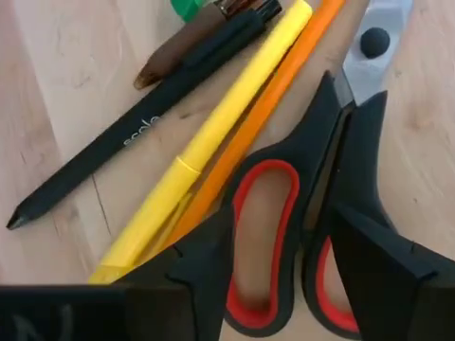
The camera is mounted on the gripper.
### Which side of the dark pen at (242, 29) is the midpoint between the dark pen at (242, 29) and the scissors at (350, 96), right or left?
right

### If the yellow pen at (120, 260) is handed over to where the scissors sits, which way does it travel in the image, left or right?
right

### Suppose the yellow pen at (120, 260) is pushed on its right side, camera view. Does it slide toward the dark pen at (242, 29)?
no

